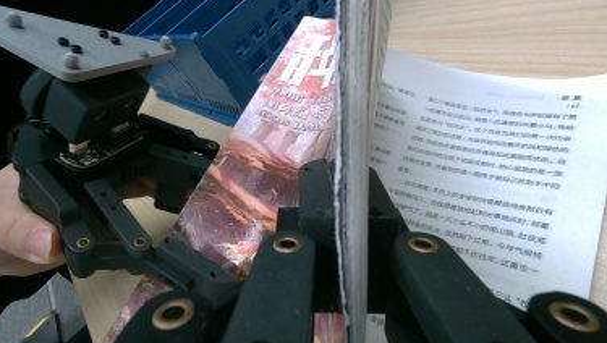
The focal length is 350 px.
Prompt: which of pixel x=195, y=47 and pixel x=505, y=162 does the camera see from farther away
Options: pixel x=195, y=47 | pixel x=505, y=162
Response: pixel x=195, y=47

Prompt: Tell me if pixel x=54, y=139 is farther away than pixel x=515, y=41.
Options: No | Yes
Response: No

Prompt: When you look at this picture and think about how far things are from the camera, which would you say is nearer, pixel x=505, y=152 or pixel x=518, y=233?
Options: pixel x=518, y=233 | pixel x=505, y=152
Response: pixel x=518, y=233

Prompt: What distance separates pixel x=530, y=2 from the camera?
Options: 0.25 meters | 0.55 meters | 1.20 meters | 2.61 meters
Response: 0.25 meters

Prompt: How far are pixel x=195, y=47 and pixel x=505, y=152 from each other?
Options: 0.32 meters | 0.21 meters | 0.14 meters
Response: 0.21 meters

Prompt: Say how far pixel x=505, y=162 is from pixel x=515, y=41.
Options: 0.11 meters | 0.16 meters
Response: 0.11 meters

